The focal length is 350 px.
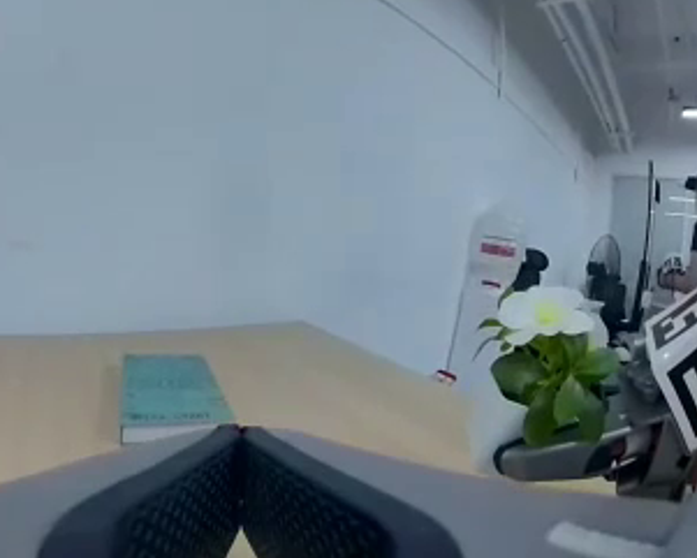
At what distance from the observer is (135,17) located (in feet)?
2.21

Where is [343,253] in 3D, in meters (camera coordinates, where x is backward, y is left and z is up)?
(-1.342, 0.015, 0.095)

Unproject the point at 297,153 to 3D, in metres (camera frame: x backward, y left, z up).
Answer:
(-1.114, 0.152, 0.411)

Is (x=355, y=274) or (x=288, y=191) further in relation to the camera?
(x=355, y=274)

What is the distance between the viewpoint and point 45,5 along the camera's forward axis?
50.2 centimetres

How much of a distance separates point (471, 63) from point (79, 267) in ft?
7.14

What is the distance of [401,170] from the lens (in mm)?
1519

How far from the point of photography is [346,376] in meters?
0.79

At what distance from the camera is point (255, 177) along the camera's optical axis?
101.8cm

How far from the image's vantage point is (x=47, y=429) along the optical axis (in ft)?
1.14

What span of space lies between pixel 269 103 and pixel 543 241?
291.9 centimetres

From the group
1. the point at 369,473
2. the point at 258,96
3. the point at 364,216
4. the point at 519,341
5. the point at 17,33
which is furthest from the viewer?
the point at 364,216

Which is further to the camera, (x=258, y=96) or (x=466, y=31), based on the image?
(x=466, y=31)

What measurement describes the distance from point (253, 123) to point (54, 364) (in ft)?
2.81

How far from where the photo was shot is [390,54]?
4.525 ft

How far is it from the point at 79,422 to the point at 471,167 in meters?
2.08

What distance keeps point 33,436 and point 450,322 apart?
6.660ft

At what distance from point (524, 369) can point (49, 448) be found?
527mm

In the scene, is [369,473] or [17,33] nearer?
[369,473]

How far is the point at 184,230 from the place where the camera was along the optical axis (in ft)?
2.90

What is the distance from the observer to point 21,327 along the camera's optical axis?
61.0 cm

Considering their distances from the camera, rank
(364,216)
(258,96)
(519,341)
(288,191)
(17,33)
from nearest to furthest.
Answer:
1. (519,341)
2. (17,33)
3. (258,96)
4. (288,191)
5. (364,216)

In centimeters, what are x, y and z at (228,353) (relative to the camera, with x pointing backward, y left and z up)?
(-78.7, 27.6, -18.0)
